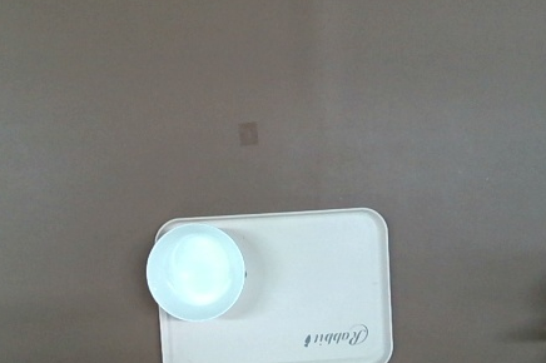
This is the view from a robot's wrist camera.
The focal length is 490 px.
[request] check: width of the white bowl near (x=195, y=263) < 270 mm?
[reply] Yes.
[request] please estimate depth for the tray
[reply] About 645 mm.
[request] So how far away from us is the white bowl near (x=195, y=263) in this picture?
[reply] About 621 mm.
